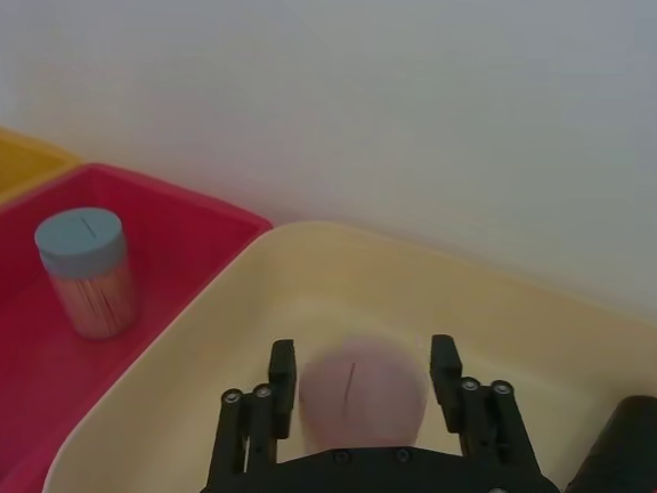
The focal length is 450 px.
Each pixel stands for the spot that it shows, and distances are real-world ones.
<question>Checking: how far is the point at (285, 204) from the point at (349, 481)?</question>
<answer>32.2 cm</answer>
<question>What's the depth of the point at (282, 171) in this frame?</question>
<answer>39.2 cm</answer>
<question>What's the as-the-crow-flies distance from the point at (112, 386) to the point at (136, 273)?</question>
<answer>17.3 cm</answer>
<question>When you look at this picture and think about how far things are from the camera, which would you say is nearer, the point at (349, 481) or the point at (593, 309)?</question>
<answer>the point at (349, 481)</answer>
